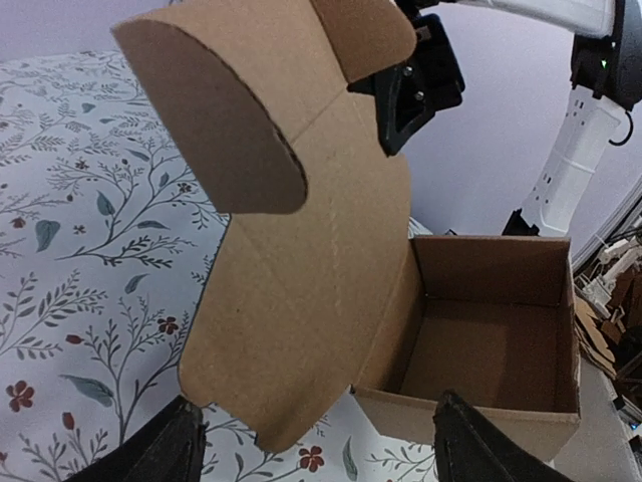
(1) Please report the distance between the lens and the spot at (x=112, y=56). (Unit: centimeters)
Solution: 48.8 cm
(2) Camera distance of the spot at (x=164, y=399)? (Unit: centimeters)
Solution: 16.2 cm
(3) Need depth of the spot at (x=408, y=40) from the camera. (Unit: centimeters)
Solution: 14.0 cm
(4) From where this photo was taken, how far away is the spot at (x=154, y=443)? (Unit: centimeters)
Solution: 6.2 cm
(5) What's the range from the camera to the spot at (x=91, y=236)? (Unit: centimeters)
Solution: 21.4 cm
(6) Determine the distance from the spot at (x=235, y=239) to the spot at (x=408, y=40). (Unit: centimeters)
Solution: 12.3 cm
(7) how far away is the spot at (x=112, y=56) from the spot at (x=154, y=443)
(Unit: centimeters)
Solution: 66.0 cm
